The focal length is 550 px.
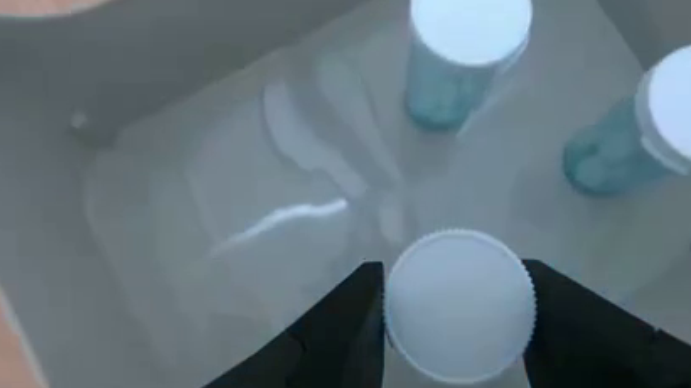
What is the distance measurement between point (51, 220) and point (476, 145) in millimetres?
125

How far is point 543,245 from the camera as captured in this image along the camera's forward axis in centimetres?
16.7

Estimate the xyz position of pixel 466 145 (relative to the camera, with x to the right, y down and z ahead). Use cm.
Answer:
(3.9, -1.5, 17.3)

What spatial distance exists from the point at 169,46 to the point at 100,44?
0.061 feet

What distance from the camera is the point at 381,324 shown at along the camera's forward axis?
91 mm

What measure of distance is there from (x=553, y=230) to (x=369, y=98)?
72 mm

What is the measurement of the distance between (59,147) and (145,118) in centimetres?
2.6

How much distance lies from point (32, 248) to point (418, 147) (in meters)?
0.109

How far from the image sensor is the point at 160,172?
0.175 metres

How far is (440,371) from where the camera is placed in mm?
96

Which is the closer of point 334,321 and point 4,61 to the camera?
point 334,321

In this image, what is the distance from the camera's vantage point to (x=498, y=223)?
0.169 meters

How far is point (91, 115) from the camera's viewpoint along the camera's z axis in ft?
0.527

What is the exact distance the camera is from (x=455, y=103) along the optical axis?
0.146 m

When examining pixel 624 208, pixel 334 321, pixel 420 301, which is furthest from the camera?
pixel 624 208

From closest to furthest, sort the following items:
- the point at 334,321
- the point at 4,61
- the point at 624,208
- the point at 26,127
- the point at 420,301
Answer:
the point at 334,321
the point at 420,301
the point at 4,61
the point at 26,127
the point at 624,208

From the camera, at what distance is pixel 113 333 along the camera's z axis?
0.509 ft

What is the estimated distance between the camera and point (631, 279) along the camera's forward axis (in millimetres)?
164

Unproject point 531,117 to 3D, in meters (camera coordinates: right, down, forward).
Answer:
(0.061, -0.025, 0.174)

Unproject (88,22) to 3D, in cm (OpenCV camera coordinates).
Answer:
(-5.8, -3.9, 12.8)

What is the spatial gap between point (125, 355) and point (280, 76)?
9.4 centimetres

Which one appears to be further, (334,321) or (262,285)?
(262,285)

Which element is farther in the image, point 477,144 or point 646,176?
point 477,144
